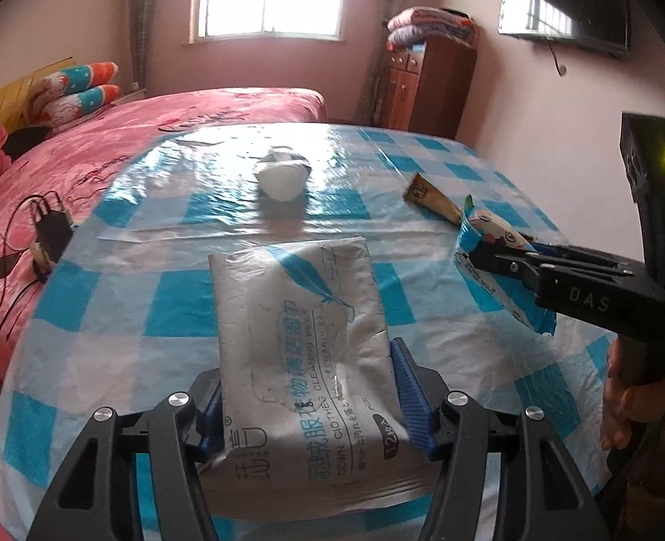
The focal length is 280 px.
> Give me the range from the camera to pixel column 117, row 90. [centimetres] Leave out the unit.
125
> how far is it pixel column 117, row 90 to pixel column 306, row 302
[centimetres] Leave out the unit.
236
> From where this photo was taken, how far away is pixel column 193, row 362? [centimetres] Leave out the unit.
13
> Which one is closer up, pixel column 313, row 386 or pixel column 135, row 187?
pixel column 313, row 386
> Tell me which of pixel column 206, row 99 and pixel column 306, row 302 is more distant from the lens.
pixel column 206, row 99
